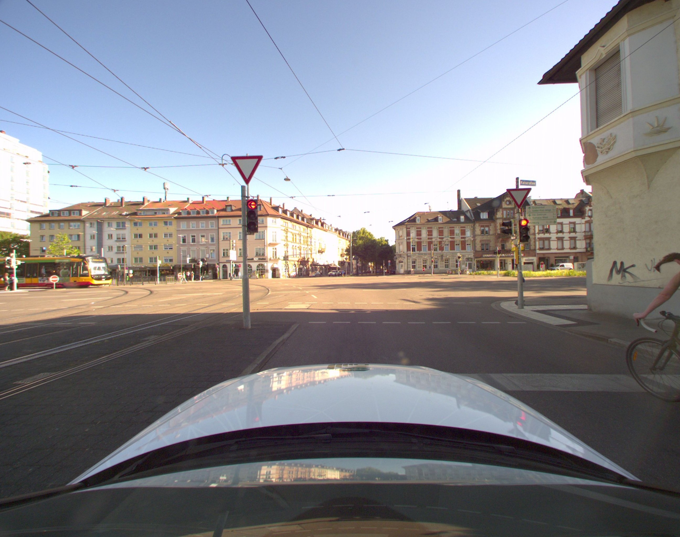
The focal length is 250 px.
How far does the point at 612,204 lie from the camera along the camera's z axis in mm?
6975

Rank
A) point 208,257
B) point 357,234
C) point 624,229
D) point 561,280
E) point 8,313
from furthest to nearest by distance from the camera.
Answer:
1. point 357,234
2. point 208,257
3. point 561,280
4. point 8,313
5. point 624,229

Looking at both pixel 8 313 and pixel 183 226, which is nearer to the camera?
pixel 8 313

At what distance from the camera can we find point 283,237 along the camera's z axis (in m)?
61.2

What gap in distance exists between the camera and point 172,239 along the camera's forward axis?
5844cm

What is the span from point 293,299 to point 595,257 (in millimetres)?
10974

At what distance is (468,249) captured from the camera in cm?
5880

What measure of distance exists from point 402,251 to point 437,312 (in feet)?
187

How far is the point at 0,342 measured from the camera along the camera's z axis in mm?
5427

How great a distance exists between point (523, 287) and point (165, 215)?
6821cm

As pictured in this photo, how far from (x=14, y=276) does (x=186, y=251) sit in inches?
1336

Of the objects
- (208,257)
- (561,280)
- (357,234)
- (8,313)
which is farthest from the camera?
(357,234)

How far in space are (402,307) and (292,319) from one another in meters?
4.31

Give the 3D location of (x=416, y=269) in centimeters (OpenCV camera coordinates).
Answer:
(1611, 56, 5735)

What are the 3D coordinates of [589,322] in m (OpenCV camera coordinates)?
(6.19, 1.40, 6.45)

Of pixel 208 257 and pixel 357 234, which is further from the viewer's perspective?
pixel 357 234

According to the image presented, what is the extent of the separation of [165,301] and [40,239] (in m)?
77.7

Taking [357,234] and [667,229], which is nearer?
[667,229]

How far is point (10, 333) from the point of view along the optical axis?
630cm

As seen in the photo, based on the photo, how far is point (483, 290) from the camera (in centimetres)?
1513

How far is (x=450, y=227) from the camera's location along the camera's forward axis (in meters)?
57.4

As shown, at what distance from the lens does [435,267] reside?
58.2 meters

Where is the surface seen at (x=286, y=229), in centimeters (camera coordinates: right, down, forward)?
(-1429, -900, 6237)
